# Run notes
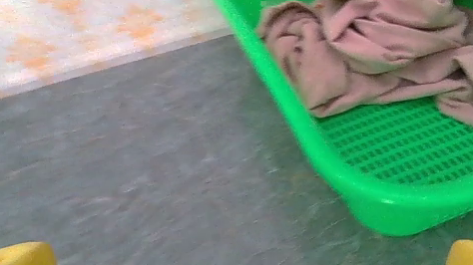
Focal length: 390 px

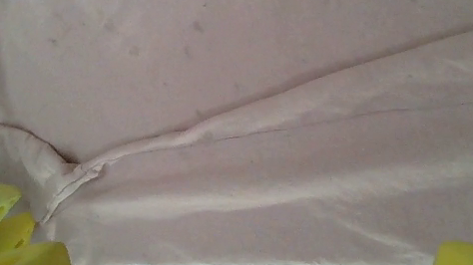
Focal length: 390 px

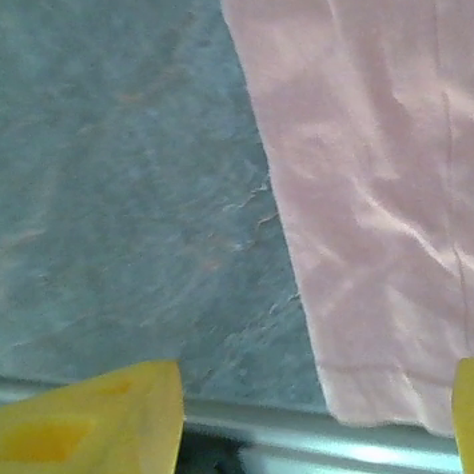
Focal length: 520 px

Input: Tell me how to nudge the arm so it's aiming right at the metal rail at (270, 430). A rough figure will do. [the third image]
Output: Shift 1 in left and 7 in down.
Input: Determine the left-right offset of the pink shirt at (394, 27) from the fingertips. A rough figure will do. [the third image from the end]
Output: 5 in right or so.
